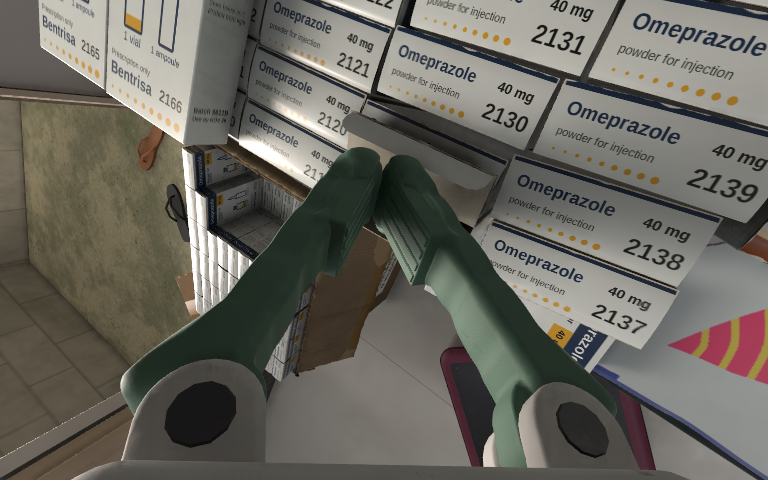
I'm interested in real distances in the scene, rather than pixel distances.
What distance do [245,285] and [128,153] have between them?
1957 mm

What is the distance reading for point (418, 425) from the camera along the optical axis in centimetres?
123.1

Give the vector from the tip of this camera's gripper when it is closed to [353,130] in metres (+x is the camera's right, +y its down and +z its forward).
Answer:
(-0.009, -0.021, 0.001)

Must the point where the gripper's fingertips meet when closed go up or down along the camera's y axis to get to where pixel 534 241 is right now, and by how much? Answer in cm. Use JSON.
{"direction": "down", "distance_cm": 2.2}

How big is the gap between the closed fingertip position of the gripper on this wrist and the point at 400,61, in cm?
4.9

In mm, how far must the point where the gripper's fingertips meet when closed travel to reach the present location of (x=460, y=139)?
37

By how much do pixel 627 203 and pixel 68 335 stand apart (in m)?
2.86

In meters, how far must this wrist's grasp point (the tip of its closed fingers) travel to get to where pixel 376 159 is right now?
0.02

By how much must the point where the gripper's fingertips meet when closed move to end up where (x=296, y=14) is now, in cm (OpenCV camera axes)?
(-3.5, -7.6, 1.9)

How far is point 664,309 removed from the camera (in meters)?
0.12

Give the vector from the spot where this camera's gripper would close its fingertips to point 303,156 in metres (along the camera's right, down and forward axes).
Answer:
(-0.036, -0.019, 0.035)

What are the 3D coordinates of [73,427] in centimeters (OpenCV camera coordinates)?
(-78.4, 47.3, 89.5)

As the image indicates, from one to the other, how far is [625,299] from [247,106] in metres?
0.18

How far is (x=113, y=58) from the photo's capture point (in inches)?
6.98

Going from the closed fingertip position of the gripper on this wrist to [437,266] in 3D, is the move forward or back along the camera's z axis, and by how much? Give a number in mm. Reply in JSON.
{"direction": "back", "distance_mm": 29}

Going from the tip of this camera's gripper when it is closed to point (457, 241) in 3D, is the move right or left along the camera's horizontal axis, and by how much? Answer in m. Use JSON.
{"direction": "right", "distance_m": 0.024}

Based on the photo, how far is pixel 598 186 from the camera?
11.9cm

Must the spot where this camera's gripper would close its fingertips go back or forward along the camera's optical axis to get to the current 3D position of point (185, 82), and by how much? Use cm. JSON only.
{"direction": "forward", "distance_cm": 2.4}

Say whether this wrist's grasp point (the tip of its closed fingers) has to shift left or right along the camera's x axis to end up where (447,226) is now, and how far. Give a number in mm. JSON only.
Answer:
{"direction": "right", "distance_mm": 22}

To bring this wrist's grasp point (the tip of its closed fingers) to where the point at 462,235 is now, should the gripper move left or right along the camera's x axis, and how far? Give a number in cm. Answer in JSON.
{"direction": "right", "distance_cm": 2.6}
